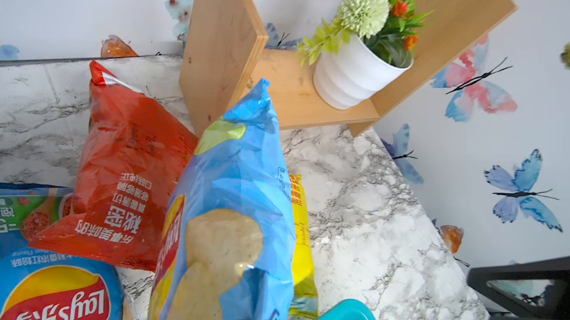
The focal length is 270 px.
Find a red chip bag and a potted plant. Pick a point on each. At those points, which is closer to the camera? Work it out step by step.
Red chip bag: pixel (139, 147), depth: about 27.3 cm
Potted plant: pixel (364, 44), depth: about 37.5 cm
Depths: 27.3 < 37.5
Answer: red chip bag
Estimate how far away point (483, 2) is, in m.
0.38
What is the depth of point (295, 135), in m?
0.53
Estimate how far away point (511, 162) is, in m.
0.51
